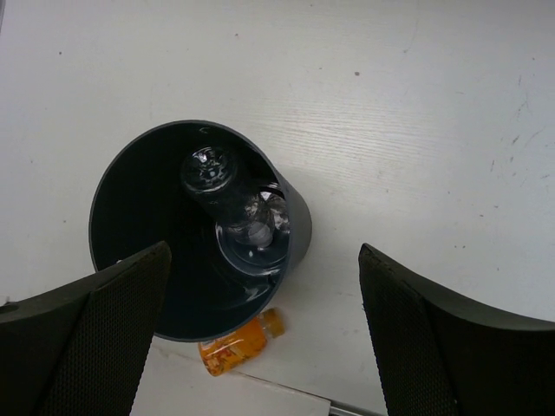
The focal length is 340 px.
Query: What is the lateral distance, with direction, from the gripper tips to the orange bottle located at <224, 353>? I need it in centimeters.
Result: 6.7 cm to the left
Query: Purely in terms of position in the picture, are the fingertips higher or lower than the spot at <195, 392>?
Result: Higher
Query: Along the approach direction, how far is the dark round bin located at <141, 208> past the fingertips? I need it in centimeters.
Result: 15.5 cm
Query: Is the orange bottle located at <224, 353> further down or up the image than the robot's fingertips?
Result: Down
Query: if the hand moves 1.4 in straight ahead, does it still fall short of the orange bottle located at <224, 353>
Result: Yes
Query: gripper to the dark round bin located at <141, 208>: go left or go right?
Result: Left
